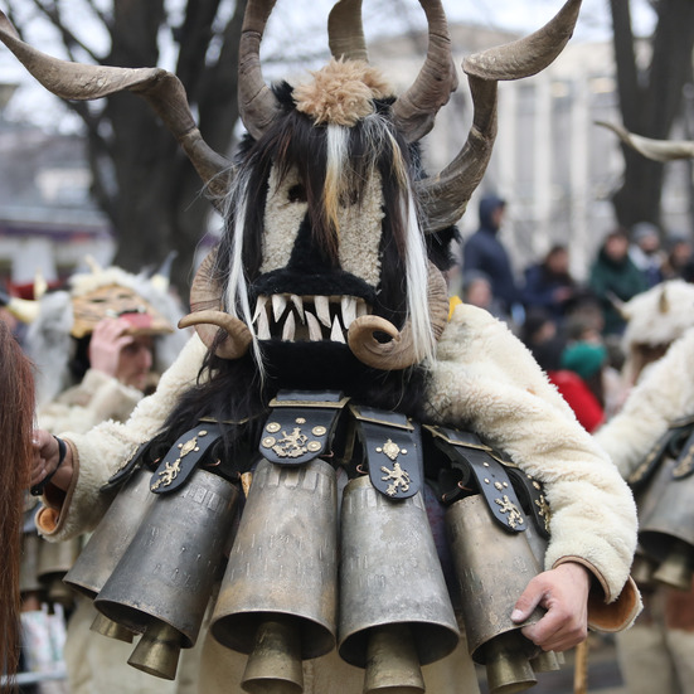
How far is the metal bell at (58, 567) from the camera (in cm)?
428.1
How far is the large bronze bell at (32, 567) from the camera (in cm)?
431.6
